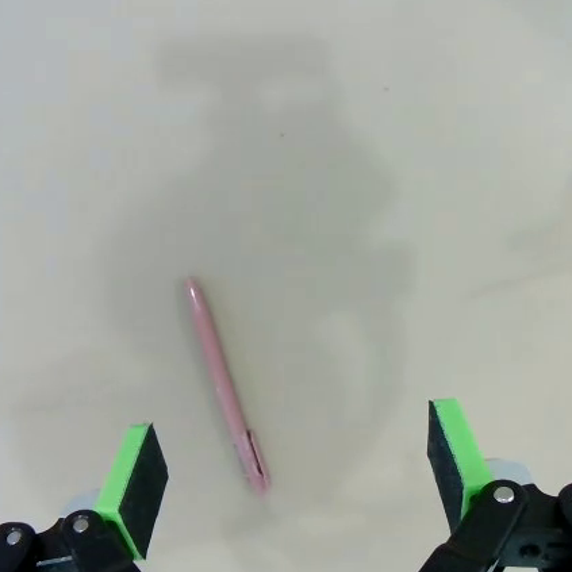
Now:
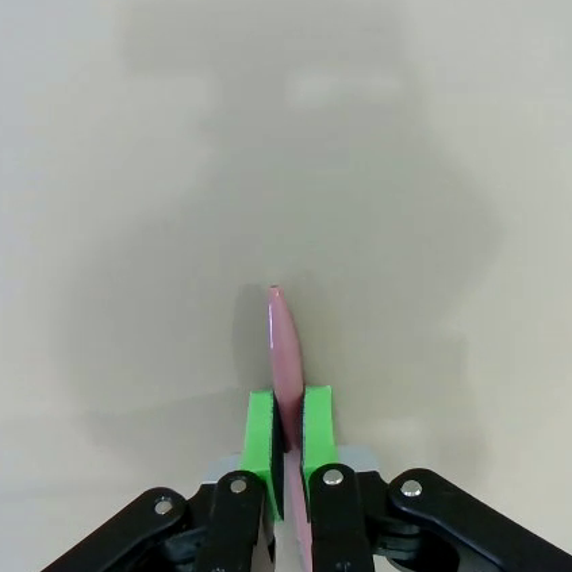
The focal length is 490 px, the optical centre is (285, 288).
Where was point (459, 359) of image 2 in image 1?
[349, 327]
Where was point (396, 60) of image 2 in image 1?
[302, 150]
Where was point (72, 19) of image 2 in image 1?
[115, 123]
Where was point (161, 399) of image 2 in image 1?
[165, 353]
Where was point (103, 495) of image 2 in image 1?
[122, 426]
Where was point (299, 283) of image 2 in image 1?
[248, 279]
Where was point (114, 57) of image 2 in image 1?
[141, 148]
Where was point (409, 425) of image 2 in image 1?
[321, 372]
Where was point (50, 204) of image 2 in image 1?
[101, 232]
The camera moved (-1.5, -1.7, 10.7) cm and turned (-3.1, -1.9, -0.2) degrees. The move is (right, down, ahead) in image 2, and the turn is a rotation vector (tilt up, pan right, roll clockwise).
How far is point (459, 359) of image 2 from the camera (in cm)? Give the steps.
Same point in image 1: (349, 327)
Lens distortion: too large to triangulate
Depth ≈ 16.0 cm
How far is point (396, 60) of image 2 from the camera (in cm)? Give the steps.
Same point in image 1: (302, 150)
Lens distortion: too large to triangulate
Depth ≈ 12.7 cm
